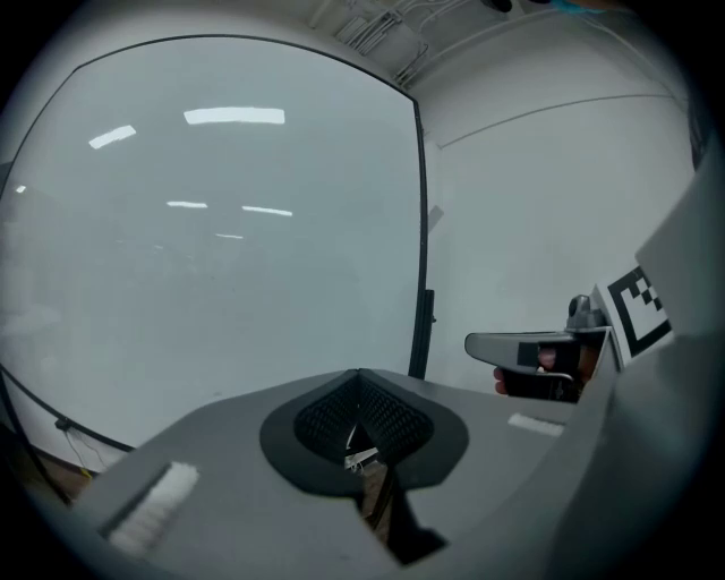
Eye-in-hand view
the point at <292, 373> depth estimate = 203 mm
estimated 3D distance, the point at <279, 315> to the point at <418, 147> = 453 mm
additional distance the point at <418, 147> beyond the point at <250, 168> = 150 mm
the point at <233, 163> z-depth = 163 mm
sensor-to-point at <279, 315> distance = 197 mm
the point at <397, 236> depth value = 285 mm
